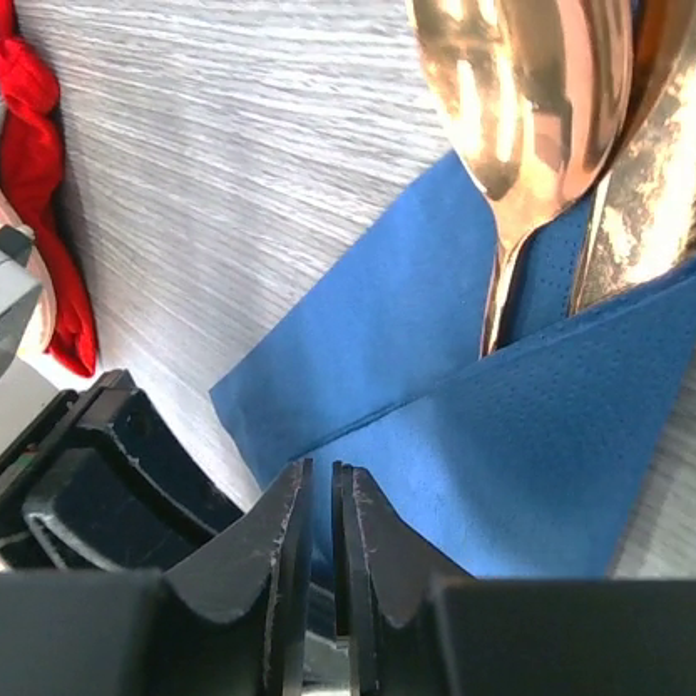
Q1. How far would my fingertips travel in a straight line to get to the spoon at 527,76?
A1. 90 mm

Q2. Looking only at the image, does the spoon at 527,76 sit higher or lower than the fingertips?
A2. higher

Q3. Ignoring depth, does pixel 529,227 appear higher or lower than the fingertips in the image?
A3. higher

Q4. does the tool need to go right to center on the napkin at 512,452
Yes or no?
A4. yes

